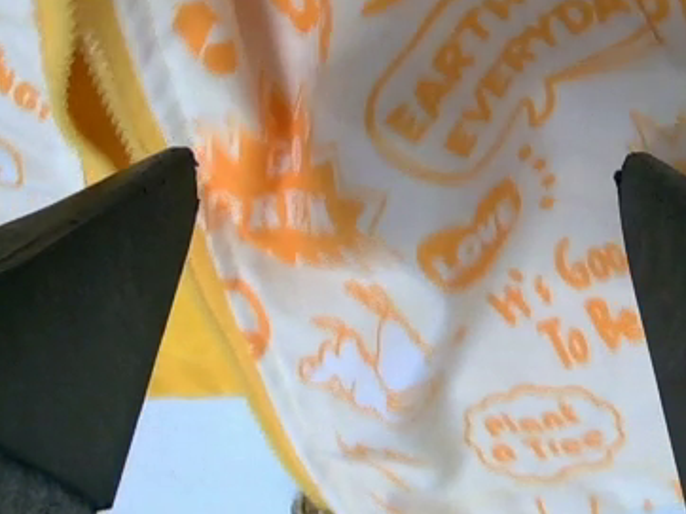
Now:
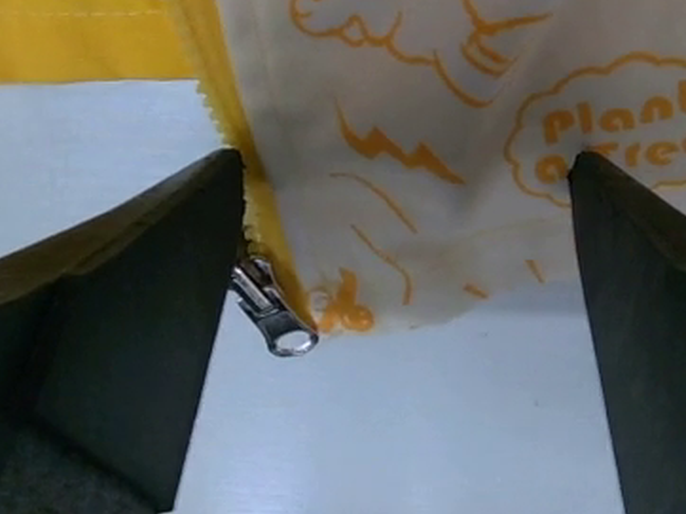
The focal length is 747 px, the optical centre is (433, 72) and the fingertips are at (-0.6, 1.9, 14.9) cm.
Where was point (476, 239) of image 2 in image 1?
[467, 502]
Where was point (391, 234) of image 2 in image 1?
[401, 495]
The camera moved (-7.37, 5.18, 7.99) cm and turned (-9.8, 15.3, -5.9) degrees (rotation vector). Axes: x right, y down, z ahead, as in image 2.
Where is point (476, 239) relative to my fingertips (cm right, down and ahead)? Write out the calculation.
Match in image 1: (467, 502)
Lens distortion: small
Without the rotation = (467, 502) rotated by (9.8, -15.3, 5.9) degrees = (233, 347)
Disparity in x = 233 − 476 = -243 px
Pixels from centre = 233 − 433 = -200 px
Depth = (focal length × move right − pixels from centre × move ahead) ÷ disparity = (747 × (-7.37) − (-200) × 7.99) ÷ (-243) = (-5505.39 − (-1598)) ÷ (-243) = -3907.39 ÷ (-243) = 16.1 cm
Right of the camera = (x − centre x) × depth ÷ focal length = (476 − 433) × 16.1 ÷ 747 = 0.9 cm
Down from the camera = (y − centre y) × depth ÷ focal length = (239 − 72) × 16.1 ÷ 747 = 3.6 cm
From the fingertips = (right, down, depth) − fingertips = (0.9, 3.6, 16.1) − (-0.6, 1.9, 14.9) = (1.5, 1.7, 1.2) cm
Between the fingers? no
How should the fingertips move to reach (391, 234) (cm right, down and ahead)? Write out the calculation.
Match in image 1: (401, 495)
Lens distortion: small
Without the rotation = (401, 495) rotated by (9.8, -15.3, 5.9) degrees = (168, 342)
Disparity in x = 168 − 391 = -223 px
Pixels from centre = 168 − 433 = -265 px
Depth = (focal length × move right − pixels from centre × move ahead) ÷ disparity = (747 × (-7.37) − (-265) × 7.99) ÷ (-223) = (-5505.39 − (-2117.35)) ÷ (-223) = -3388.04 ÷ (-223) = 15.2 cm
Right of the camera = (x − centre x) × depth ÷ focal length = (391 − 433) × 15.2 ÷ 747 = -0.9 cm
Down from the camera = (y − centre y) × depth ÷ focal length = (234 − 72) × 15.2 ÷ 747 = 3.3 cm
From the fingertips = (right, down, depth) − fingertips = (-0.9, 3.3, 15.2) − (-0.6, 1.9, 14.9) = (-0.3, 1.4, 0.3) cm
Between the fingers? maybe
